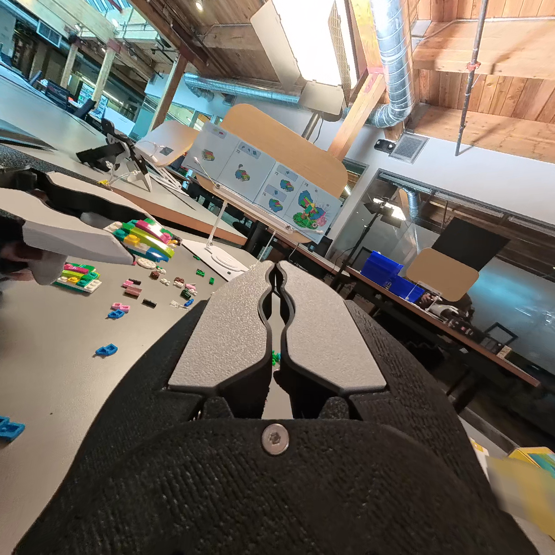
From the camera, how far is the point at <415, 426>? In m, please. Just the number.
0.056
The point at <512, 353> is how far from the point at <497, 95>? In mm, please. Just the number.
3156
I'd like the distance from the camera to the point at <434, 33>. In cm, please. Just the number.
245.4
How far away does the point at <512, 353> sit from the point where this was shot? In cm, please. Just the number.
285.1
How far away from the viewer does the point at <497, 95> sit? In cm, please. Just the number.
283.1
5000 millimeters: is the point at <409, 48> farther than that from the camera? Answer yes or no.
no
